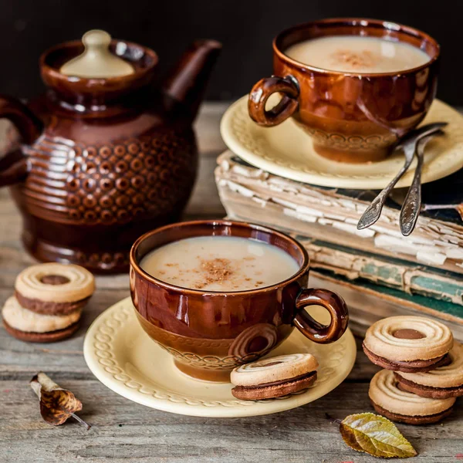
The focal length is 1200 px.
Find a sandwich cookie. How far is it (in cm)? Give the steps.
Pixel: (408, 343)
Endpoints: (363, 343), (452, 345)
Size in the image = √((452 - 363)² + (345 - 343)²) = 89 px
True size ≈ 4.8 cm
Depth = focal length × true size / size in the image = 1200 × 4.8 / 89 = 64.7 cm
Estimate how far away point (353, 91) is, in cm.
72.3
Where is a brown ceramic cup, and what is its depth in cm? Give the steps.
Pixel: (228, 314)
Endpoints: (133, 299), (347, 315)
Size in the image = √((347 - 133)² + (315 - 299)²) = 215 px
True size ≈ 11.7 cm
Depth = focal length × true size / size in the image = 1200 × 11.7 / 215 = 65.3 cm
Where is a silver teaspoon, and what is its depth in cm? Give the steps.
Pixel: (409, 157)
Endpoints: (360, 229), (435, 122)
Size in the image = √((435 - 360)² + (229 - 122)²) = 131 px
True size ≈ 8.2 cm
Depth = focal length × true size / size in the image = 1200 × 8.2 / 131 = 75.1 cm
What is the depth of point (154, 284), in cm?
64.3
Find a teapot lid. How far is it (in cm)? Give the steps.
Pixel: (96, 59)
Endpoints: (65, 62), (133, 66)
Size in the image = √((133 - 65)² + (66 - 62)²) = 68 px
True size ≈ 4.6 cm
Depth = focal length × true size / size in the image = 1200 × 4.6 / 68 = 81.2 cm
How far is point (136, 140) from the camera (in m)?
0.79
